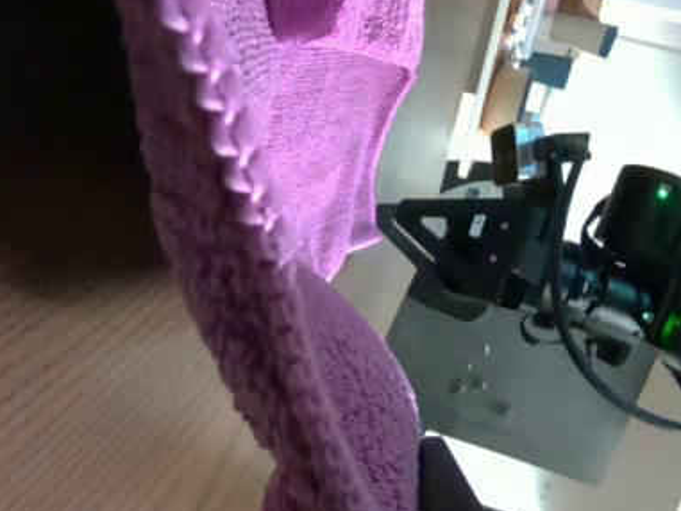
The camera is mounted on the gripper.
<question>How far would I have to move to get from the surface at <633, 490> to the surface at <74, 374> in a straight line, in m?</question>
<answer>I'd say 4.2 m.</answer>
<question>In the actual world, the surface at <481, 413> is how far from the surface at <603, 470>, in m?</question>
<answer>approx 0.8 m</answer>
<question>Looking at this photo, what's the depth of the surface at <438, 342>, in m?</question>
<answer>3.6 m from the camera.</answer>
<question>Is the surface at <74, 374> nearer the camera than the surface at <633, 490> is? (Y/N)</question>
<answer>Y</answer>
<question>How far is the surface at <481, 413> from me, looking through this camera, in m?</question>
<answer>Somewhere near 3.6 m.</answer>
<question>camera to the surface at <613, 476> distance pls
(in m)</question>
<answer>Its depth is about 3.5 m.</answer>
